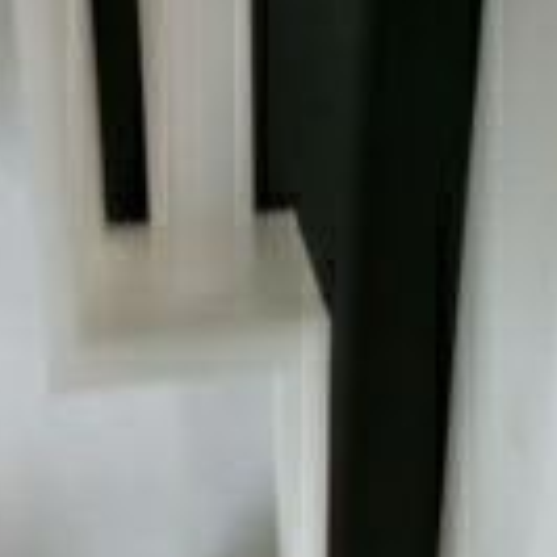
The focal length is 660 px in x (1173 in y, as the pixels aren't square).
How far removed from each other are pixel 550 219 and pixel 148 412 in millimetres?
64

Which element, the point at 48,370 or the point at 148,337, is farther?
the point at 48,370

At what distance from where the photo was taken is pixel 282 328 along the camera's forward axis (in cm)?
8.5

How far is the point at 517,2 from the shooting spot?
9.9 cm

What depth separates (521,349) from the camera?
98 millimetres

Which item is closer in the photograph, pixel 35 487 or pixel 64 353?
pixel 64 353

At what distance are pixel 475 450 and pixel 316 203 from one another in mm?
35

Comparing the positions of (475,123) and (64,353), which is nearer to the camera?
(64,353)

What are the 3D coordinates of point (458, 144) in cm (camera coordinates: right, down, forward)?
(3.0, -1.2, 11.2)

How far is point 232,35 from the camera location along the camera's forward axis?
8.7 centimetres

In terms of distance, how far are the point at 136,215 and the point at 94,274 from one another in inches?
0.53

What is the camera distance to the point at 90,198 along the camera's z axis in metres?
0.096

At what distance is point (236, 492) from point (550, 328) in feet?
0.174

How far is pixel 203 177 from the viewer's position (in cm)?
8.9

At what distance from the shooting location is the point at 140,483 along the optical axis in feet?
0.369

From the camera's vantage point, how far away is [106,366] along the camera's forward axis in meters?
0.082

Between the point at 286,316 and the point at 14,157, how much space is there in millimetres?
46

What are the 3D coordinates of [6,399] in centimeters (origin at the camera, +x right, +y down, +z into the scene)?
(-4.5, 1.1, 10.7)

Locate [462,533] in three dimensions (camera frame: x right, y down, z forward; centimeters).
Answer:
(3.2, 2.5, 11.6)

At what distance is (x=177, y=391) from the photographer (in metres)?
0.111

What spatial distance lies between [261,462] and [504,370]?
0.041 meters
